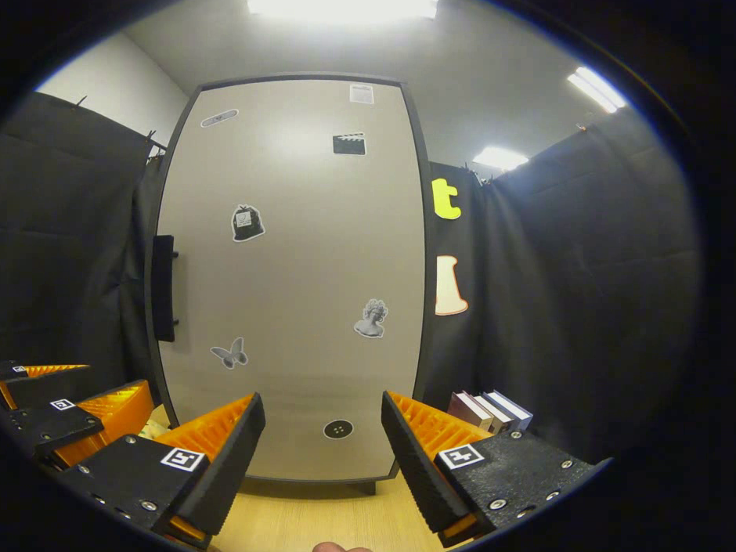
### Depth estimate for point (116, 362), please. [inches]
about 20.9 inches

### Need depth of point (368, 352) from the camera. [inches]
about 12.2 inches

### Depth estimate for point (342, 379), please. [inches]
about 11.9 inches

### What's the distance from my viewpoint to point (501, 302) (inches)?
about 36.5 inches

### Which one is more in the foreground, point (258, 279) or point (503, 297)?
point (258, 279)

